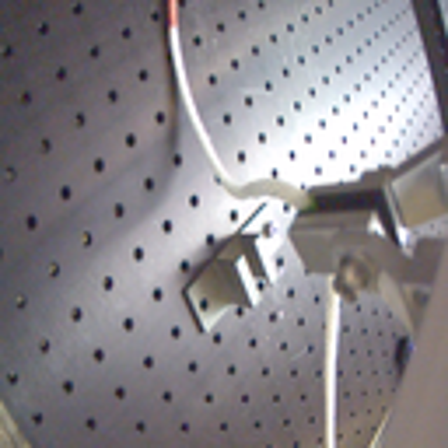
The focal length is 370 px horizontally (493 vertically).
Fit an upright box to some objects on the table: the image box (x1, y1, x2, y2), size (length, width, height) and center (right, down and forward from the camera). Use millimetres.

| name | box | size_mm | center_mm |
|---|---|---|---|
| metal bracket | [186, 206, 280, 332] | [89, 45, 28] | [18, 29, 271] |

